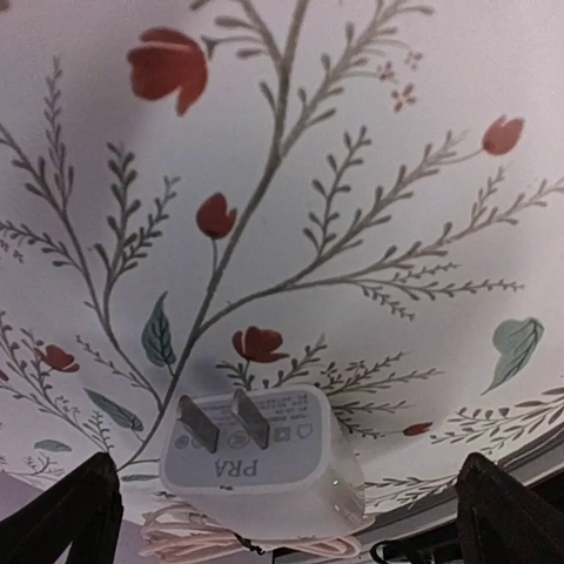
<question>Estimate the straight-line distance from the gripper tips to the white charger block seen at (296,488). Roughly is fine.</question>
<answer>2 centimeters.</answer>
